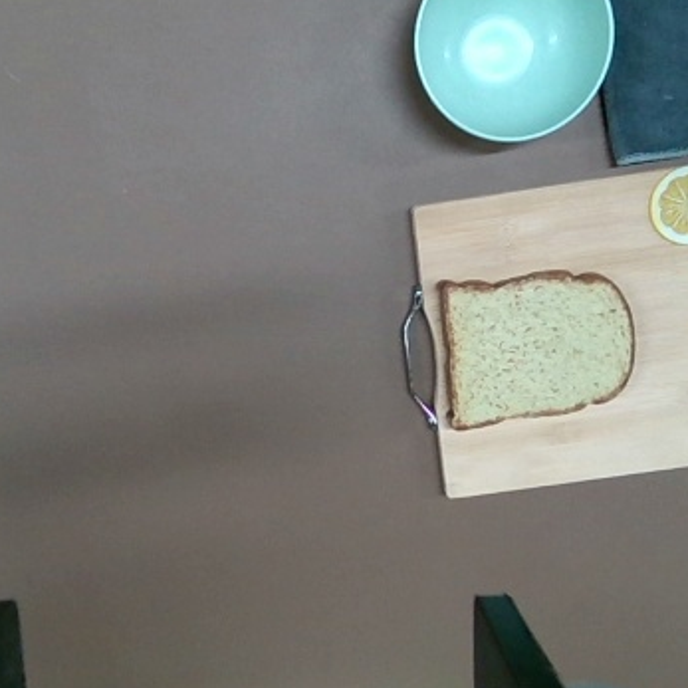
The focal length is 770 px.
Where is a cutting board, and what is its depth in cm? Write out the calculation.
Location: (667, 421)
Opposite edges: (626, 173), (662, 468)
Span in the image = sqrt((662 - 626)^2 + (468 - 173)^2) = 297 px
Actual span: about 23.8 cm
Distance from the camera = focal length * actual span / span in the image = 770 * 23.8 / 297 = 61.7 cm
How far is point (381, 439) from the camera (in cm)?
62.0
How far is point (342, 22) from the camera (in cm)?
55.6
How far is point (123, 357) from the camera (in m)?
0.609
